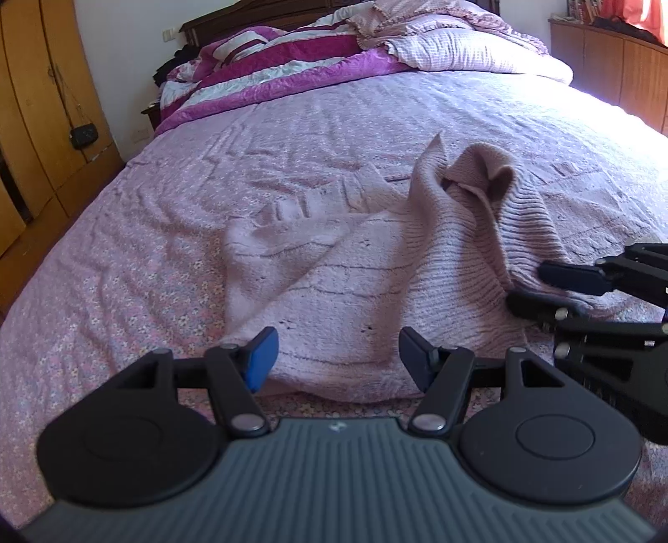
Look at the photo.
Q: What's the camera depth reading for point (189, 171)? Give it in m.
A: From where the picture was taken, point (189, 171) is about 0.560 m away.
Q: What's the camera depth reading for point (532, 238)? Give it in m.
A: From where the picture was taken, point (532, 238) is about 0.202 m away.
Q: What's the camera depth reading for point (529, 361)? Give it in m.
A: From where the picture was taken, point (529, 361) is about 0.080 m away.
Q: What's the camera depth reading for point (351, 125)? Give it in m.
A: From where the picture was taken, point (351, 125) is about 0.568 m away.
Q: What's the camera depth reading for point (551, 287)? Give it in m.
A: From where the picture was taken, point (551, 287) is about 0.181 m away.
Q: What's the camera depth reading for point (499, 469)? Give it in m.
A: From where the picture was taken, point (499, 469) is about 0.041 m away.
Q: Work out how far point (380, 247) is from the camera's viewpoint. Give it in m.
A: Point (380, 247) has a depth from the camera of 0.232 m.
